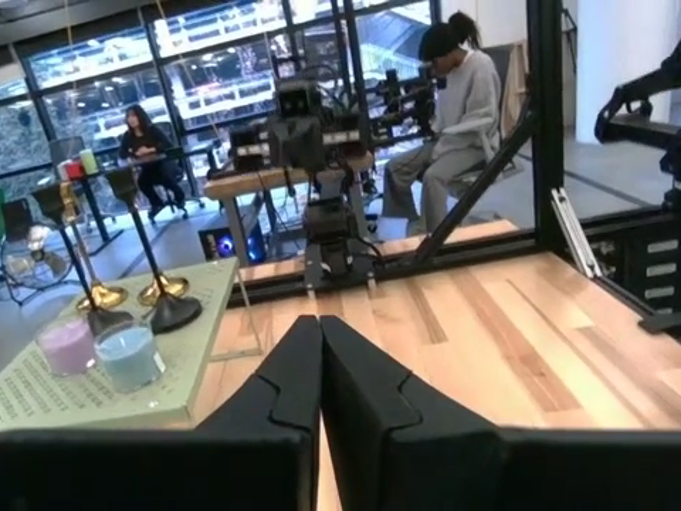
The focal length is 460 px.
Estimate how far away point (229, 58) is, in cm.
430.9
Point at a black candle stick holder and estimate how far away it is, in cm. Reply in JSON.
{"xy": [176, 307], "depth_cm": 49.2}
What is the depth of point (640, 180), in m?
2.999
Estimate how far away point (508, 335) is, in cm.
59.8
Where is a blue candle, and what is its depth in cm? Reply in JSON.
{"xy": [125, 347], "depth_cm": 39.3}
